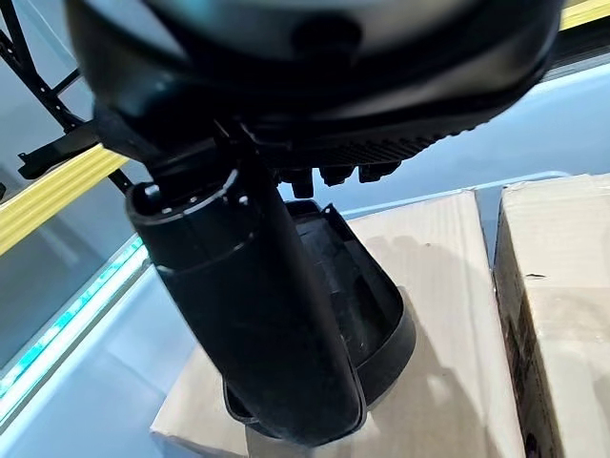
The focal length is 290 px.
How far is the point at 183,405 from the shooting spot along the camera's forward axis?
0.266 metres

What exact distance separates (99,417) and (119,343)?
0.196 feet

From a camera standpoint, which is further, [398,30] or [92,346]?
[92,346]

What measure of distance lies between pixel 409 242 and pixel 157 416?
0.959 ft

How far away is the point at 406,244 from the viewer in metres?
0.284

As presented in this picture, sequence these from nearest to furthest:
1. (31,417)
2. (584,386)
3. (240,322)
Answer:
(240,322), (584,386), (31,417)

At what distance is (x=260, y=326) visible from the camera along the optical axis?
0.064 meters

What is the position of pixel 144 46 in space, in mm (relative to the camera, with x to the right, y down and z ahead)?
(-25, -30, 45)

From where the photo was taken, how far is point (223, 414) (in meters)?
0.240

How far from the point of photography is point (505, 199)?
0.275 metres

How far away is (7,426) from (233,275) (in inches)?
10.89

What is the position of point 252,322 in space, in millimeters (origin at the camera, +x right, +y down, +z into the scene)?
(-12, 18, 63)

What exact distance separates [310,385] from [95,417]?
0.878ft

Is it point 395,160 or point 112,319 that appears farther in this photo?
point 112,319

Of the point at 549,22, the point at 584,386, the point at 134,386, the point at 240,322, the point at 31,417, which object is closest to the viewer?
the point at 549,22

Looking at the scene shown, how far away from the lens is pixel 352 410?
85 mm

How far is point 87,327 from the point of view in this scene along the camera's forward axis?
25.9cm

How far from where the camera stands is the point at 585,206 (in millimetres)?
239

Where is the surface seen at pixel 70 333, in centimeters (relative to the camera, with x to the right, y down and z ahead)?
(-20.6, 8.4, 25.1)

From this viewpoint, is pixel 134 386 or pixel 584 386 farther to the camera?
pixel 134 386

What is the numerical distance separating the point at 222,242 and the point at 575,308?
0.246 meters

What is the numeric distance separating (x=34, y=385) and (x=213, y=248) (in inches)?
10.92

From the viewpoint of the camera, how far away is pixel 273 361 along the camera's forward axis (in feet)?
0.224
